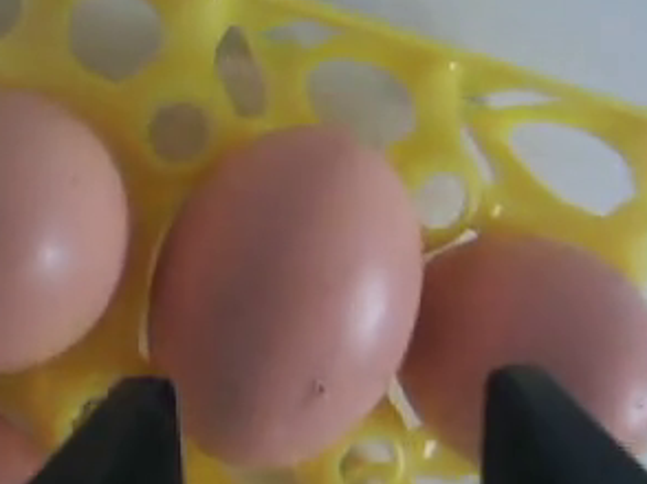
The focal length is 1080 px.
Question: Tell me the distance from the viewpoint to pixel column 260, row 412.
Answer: 16.0 cm.

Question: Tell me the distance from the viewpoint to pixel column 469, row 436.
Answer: 17.9 cm.

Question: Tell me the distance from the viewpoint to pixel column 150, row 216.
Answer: 17.0 cm.

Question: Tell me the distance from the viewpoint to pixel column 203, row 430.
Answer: 16.6 cm.

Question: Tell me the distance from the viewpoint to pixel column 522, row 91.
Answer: 22.8 cm.

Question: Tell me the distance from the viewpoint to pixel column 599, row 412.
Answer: 16.9 cm.

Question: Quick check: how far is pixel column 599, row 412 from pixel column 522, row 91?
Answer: 8.2 cm.

